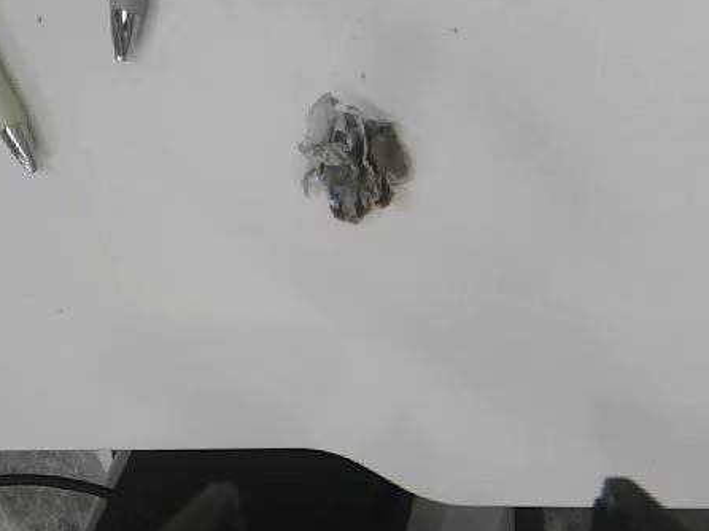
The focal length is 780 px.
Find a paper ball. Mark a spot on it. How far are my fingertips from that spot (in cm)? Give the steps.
Where the fingertips would meet: at (412, 504), depth ≈ 12.1 cm
Paper ball: at (350, 156), depth ≈ 24.7 cm
Ahead = object depth - fingertip depth = 24.7 - 12.1 = 12.6 cm
Right of the fingertips ≈ -2.1 cm
Down from the fingertips ≈ -8.4 cm
Total distance = √(ahead² + right² + down²) = √(12.6² + (-2.1)² + (-8.4)²) = 15.3 cm
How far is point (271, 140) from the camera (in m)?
0.274
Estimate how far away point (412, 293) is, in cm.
28.2
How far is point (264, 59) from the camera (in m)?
0.267
